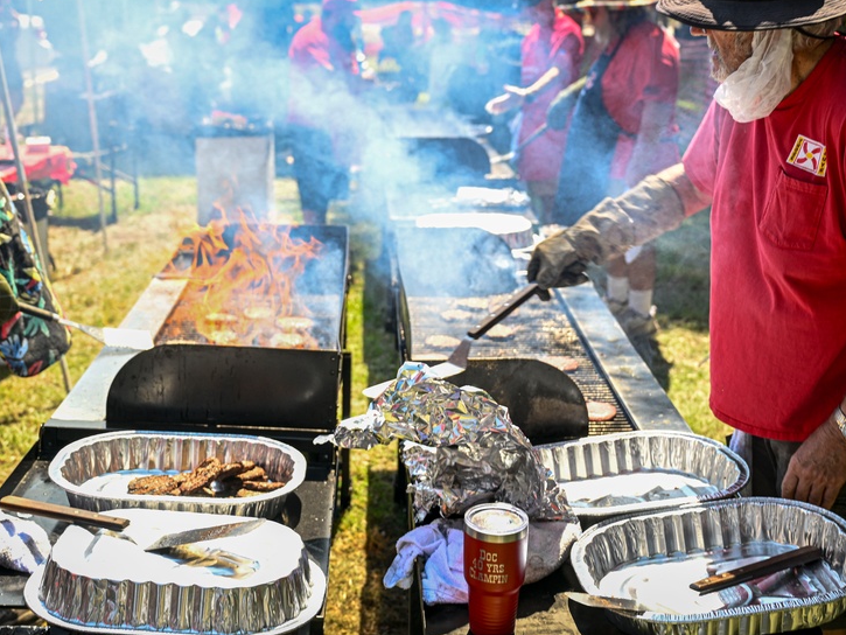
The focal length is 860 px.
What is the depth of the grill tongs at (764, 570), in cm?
224.2
